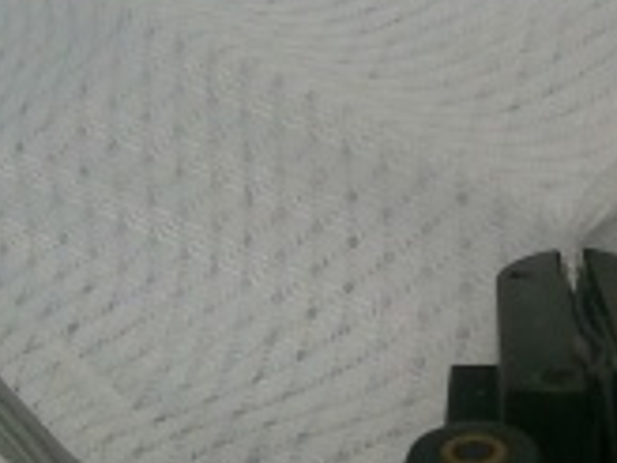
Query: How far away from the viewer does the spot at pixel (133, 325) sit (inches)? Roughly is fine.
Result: approximately 6 in
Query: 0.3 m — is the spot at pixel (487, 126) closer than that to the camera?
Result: yes
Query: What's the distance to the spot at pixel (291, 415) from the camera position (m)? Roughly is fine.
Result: approximately 0.12 m
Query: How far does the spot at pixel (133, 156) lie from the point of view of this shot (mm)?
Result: approximately 177 mm
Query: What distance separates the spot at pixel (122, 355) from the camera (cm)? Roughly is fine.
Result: approximately 15 cm
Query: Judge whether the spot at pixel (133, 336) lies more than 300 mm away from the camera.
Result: no
